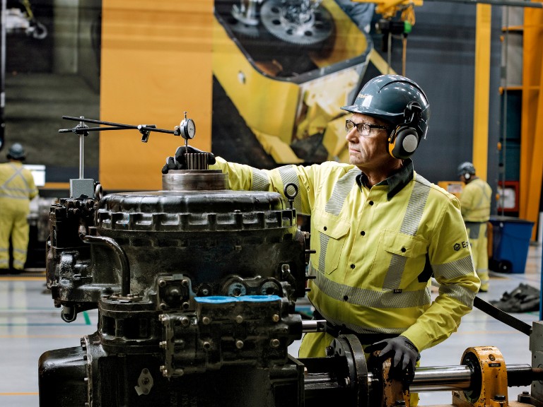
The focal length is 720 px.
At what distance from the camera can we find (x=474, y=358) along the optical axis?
1.91 meters

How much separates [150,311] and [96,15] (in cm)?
877

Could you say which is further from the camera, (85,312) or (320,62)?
(320,62)

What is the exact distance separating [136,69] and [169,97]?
562mm

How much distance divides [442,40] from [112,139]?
193 inches

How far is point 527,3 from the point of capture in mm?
9489

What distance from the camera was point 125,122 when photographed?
9.57 m

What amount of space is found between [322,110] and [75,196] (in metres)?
8.25

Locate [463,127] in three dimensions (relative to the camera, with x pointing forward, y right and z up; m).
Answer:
(10.40, 2.80, 1.11)

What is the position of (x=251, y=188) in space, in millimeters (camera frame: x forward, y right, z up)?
(2257, -63, 48)

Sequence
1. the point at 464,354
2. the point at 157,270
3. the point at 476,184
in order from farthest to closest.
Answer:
the point at 476,184 → the point at 464,354 → the point at 157,270

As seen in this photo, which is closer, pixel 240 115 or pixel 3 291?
pixel 3 291

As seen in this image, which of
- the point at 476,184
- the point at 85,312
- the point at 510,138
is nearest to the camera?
the point at 85,312

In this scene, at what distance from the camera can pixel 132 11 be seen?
9481mm

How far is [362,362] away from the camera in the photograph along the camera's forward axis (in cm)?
169

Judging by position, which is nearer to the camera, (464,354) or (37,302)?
(464,354)

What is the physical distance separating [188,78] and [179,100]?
1.05 ft

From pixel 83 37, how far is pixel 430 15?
4.90 metres

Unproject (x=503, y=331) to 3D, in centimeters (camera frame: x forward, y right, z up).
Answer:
(671, 218, -121)

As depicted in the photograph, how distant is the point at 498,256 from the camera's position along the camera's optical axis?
34.2 ft

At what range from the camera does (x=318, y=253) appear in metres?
2.30

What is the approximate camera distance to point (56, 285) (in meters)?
1.68

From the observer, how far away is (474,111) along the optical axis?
10.2 metres
